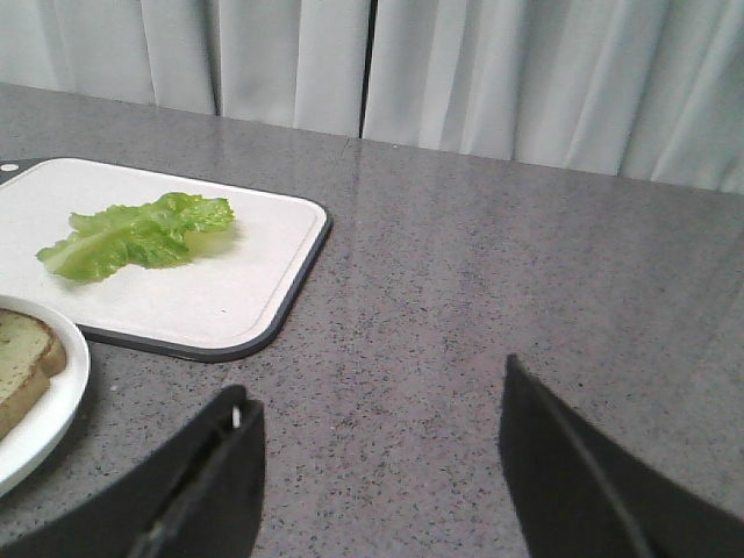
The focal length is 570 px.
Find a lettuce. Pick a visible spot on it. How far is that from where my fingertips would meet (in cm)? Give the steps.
Where the fingertips would meet: pixel (383, 422), depth ≈ 11.7 cm
Lettuce: pixel (140, 233), depth ≈ 47.1 cm
Forward = object depth - fingertip depth = 47.1 - 11.7 = 35.4 cm
Right of the fingertips ≈ -19.0 cm
Down from the fingertips ≈ -5.9 cm
Distance = √(forward² + right² + down²) = √(35.4² + (-19.0)² + (-5.9)²) = 40.6 cm
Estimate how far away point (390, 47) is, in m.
0.697
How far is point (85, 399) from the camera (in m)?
0.346
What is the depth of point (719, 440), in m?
0.372
